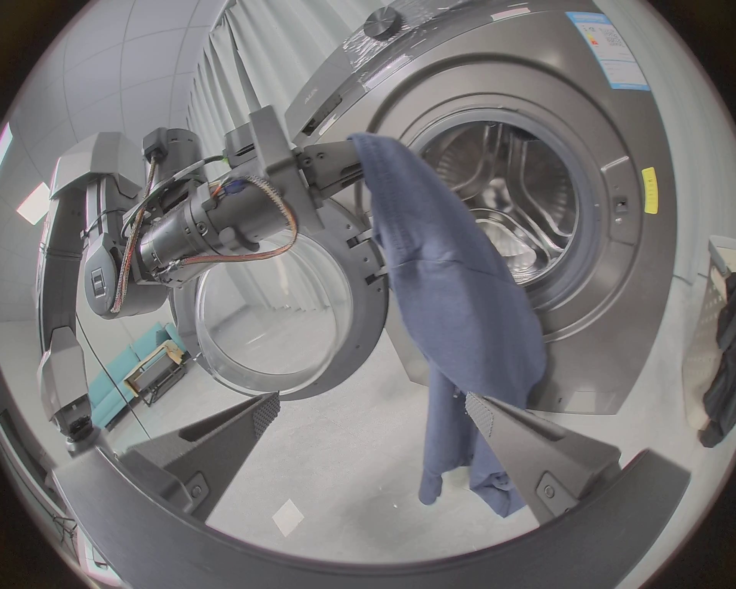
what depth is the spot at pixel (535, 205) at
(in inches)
14.9 inches

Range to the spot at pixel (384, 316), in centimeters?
40.0 centimeters

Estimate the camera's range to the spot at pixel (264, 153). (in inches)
3.1 inches

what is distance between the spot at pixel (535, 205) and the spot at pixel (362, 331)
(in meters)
0.518 meters

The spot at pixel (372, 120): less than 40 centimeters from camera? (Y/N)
Y

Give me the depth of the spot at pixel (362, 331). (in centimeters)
39.8 centimeters

